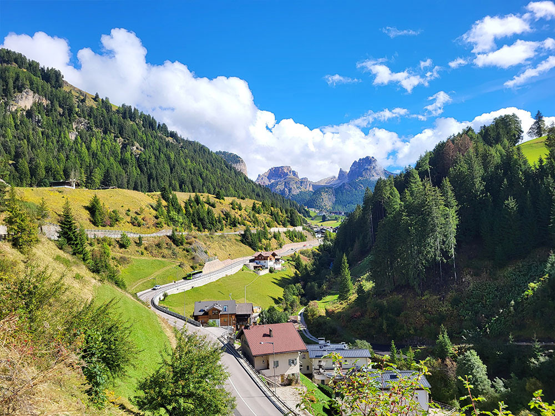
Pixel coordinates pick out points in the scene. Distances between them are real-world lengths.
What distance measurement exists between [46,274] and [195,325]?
121 feet

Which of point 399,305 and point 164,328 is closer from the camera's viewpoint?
point 164,328

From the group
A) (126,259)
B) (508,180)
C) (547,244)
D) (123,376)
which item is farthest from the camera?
(126,259)

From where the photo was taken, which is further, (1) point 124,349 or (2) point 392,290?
(2) point 392,290

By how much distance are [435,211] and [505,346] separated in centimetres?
2310

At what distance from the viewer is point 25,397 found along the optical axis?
7895mm

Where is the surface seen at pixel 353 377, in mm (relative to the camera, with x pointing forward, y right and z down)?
(7102, 1737, 3888)

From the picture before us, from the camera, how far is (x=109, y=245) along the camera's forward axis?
79.8 meters

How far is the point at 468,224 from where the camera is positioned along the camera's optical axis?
61.6 metres

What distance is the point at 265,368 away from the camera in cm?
4347

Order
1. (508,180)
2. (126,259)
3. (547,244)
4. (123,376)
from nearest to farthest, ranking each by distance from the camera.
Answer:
(123,376) → (547,244) → (508,180) → (126,259)

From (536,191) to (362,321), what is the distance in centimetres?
3905

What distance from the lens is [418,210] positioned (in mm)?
59406

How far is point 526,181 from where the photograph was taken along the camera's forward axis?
58.1 m

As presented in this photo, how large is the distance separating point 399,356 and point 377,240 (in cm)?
2688

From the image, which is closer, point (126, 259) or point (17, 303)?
point (17, 303)

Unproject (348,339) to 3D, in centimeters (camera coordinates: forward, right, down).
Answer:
(5725, 1308, 2426)

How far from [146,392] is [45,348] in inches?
256

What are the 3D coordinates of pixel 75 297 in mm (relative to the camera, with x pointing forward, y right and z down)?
(26531, -17329, 7630)

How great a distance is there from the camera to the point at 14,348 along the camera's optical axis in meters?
10.0

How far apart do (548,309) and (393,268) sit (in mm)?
24207

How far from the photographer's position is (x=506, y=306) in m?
47.7

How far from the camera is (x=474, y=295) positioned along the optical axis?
170 feet
